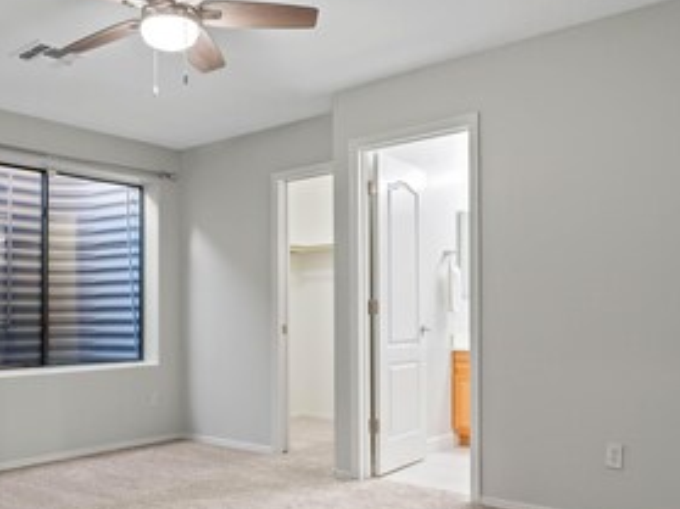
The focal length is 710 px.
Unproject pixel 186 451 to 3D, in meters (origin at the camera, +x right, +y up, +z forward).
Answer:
(-1.19, -1.52, 5.26)

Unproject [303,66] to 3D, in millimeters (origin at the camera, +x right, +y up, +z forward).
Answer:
(-235, 1057, 4211)

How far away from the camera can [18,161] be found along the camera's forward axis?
16.0 feet

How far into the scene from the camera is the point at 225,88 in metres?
4.54

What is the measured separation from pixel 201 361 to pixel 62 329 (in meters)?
1.18

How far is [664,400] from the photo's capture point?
3.46 meters

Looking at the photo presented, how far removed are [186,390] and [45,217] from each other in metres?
1.86

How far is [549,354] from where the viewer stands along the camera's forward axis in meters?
3.80

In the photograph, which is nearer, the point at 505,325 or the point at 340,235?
the point at 505,325

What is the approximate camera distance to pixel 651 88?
3.62 meters

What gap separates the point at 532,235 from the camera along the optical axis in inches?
154

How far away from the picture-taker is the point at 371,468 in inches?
178

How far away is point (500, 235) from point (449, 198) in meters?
2.12

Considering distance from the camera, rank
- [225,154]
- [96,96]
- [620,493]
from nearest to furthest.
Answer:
1. [620,493]
2. [96,96]
3. [225,154]

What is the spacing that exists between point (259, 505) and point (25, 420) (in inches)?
79.1

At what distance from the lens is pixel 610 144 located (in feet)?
12.2

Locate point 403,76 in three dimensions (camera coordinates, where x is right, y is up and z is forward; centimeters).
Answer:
(34, 103, 442)

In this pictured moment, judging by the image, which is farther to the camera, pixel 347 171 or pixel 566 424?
pixel 347 171

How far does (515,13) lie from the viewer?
3642 millimetres

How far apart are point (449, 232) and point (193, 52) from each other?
330cm

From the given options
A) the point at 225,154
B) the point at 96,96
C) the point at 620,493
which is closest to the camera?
the point at 620,493

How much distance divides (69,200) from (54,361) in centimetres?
127

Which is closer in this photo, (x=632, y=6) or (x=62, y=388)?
(x=632, y=6)
